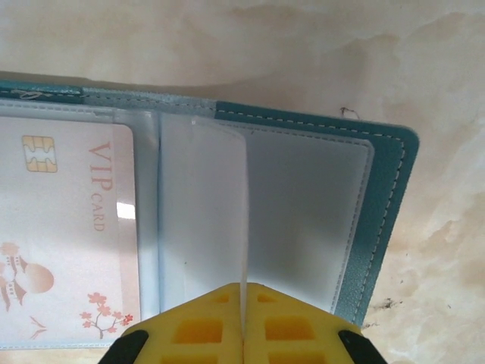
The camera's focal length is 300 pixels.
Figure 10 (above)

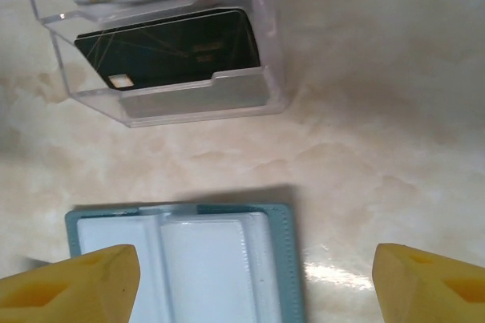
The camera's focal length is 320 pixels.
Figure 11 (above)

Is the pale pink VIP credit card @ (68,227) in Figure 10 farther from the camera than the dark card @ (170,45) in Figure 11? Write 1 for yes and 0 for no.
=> 0
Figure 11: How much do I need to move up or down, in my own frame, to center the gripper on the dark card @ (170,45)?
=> up by 4.9 centimetres
